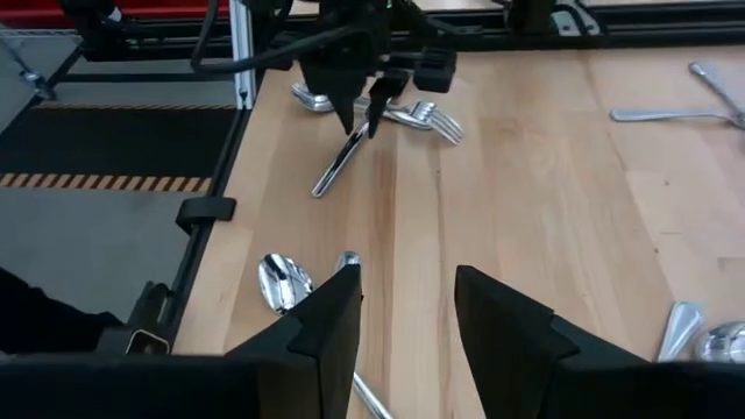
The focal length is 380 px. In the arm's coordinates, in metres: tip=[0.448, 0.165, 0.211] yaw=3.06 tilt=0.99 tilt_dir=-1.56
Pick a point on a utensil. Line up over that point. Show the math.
Utensil: at (285, 281)
Where the gripper would land: (424, 402)
Error right in the picture ≈ -0.111 m
Error up in the picture ≈ 0.091 m
Picture right, in the arm's axes = (cos(yaw), sin(yaw)) = (cos(3.06), sin(3.06)) = (-0.997, 0.082)
Picture up, in the arm's axes = (-sin(yaw), cos(yaw)) = (-0.082, -0.997)
Move = error right · picture right + error up · picture up = -0.111 · (-0.997, 0.082) + 0.091 · (-0.082, -0.997) = (0.103, -0.100) m
New position = tip + move = (0.448, 0.165) + (0.103, -0.100) = (0.551, 0.065) m
Distance to move = √(0.103² + (-0.100)²) = 0.144 m
Lined up before the move (within 0.02 m)? 0.144 ≥ 0.02, so no
